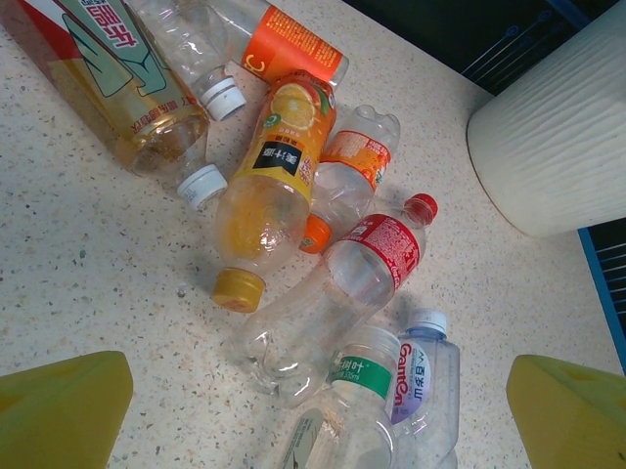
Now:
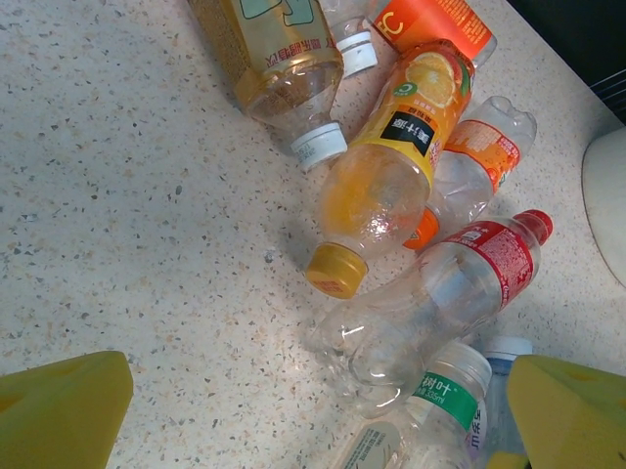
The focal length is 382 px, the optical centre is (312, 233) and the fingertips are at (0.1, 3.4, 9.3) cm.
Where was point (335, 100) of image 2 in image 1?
[215, 142]
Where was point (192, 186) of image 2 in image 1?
[95, 247]
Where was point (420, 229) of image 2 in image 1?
[311, 236]
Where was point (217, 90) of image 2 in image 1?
[102, 158]
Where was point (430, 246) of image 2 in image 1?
[328, 247]
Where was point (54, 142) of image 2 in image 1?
out of view
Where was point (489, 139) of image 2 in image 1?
[359, 144]
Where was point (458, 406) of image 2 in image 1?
[372, 379]
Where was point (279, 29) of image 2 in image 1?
[136, 100]
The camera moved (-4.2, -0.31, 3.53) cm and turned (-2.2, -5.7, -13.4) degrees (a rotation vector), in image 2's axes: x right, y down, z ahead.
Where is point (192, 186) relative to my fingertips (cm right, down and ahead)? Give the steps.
Match in image 1: (95, 247)
Lens distortion: small
With the camera's turn undone = (95, 247) rotated by (2.2, 5.7, 13.4) degrees = (146, 188)
Shift in x = 146 - 192 = -46 px
Pixels from centre = 146 - 312 = -166 px
Depth = (focal length · move right - pixels from centre · move ahead) / shift = (382 · (-4.2) - (-166) · 3.53) / (-46) = (-1604.4 - (-585.98)) / (-46) = -1018.42 / (-46) = 22.1 cm
Right of the camera = (x - centre x) · depth / focal length = (192 - 312) · 22.1 / 382 = -6.9 cm
Down from the camera = (y - centre y) · depth / focal length = (186 - 233) · 22.1 / 382 = -2.7 cm
Offset = (right, down, depth) - fingertips = (-6.9, -2.7, 22.1) - (0.1, 3.4, 9.3) = (-7.0, -6.1, 12.8) cm
Between the fingers? no
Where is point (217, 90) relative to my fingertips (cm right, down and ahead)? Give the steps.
Match in image 1: (102, 158)
Lens distortion: small
With the camera's turn undone = (102, 158) rotated by (2.2, 5.7, 13.4) degrees = (170, 106)
Shift in x = 170 - 217 = -47 px
Pixels from centre = 170 - 312 = -142 px
Depth = (focal length · move right - pixels from centre · move ahead) / shift = (382 · (-4.2) - (-142) · 3.53) / (-47) = (-1604.4 - (-501.26)) / (-47) = -1103.14 / (-47) = 23.5 cm
Right of the camera ≈ -5.9 cm
Down from the camera ≈ -8.9 cm
Offset = (right, down, depth) - fingertips = (-5.9, -8.9, 23.5) - (0.1, 3.4, 9.3) = (-6.0, -12.3, 14.2) cm
Between the fingers? no
